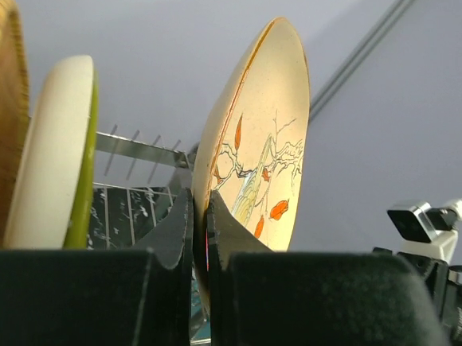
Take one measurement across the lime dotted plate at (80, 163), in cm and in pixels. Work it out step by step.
Real span ≈ 4.0 cm
Edge pixels: (23, 149), (92, 157)
Span in pixels = √((92 - 23)² + (157 - 149)²) = 69 px
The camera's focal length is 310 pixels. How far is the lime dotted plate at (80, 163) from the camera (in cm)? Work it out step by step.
Depth = focal length · real span / span in pixels = 310 · 4.0 / 69 = 18.0 cm
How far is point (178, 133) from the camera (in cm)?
77.9
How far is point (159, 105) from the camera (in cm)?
68.0
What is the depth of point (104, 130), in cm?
66.6
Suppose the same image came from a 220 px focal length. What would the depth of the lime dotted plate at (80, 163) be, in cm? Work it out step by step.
Depth = focal length · real span / span in pixels = 220 · 4.0 / 69 = 12.8 cm
